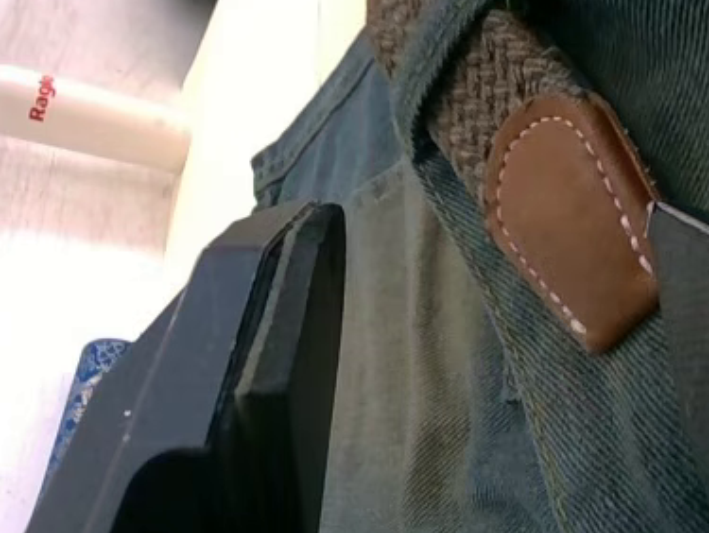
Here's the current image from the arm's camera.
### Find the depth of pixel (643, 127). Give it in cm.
About 11.2 cm from the camera.

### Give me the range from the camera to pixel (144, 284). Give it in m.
That's 0.684 m.

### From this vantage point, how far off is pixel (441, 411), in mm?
About 167 mm from the camera.

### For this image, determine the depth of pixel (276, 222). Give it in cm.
Approximately 8.3 cm.

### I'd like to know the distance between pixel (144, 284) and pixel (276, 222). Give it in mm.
Approximately 627 mm.

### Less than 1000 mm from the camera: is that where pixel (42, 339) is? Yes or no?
Yes.

